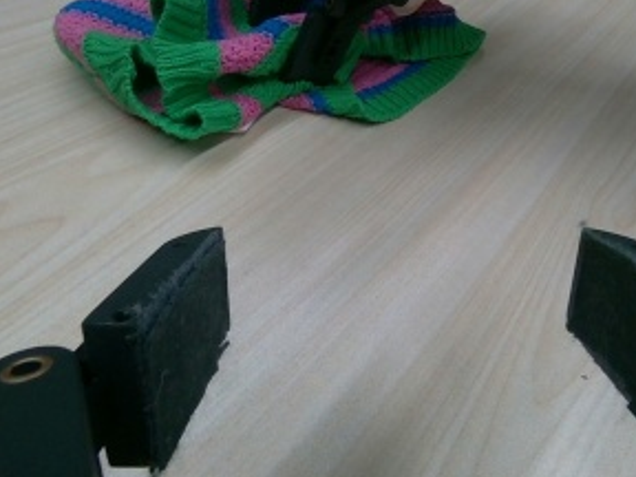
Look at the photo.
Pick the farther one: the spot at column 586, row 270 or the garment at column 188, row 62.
The garment at column 188, row 62
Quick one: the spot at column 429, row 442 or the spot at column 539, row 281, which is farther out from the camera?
The spot at column 539, row 281
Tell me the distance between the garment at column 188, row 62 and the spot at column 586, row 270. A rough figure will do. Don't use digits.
Seventeen centimetres
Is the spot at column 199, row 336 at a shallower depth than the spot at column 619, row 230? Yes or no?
Yes
